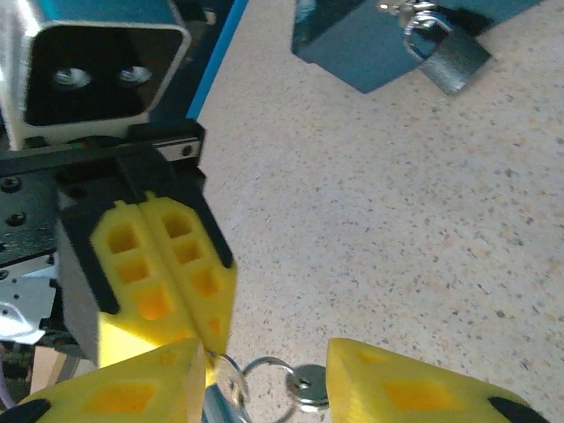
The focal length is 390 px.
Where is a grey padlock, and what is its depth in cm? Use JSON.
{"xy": [459, 55], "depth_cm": 23.1}
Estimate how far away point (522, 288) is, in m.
0.19
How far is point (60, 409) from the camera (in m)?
0.06
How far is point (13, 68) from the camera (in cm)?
10.5
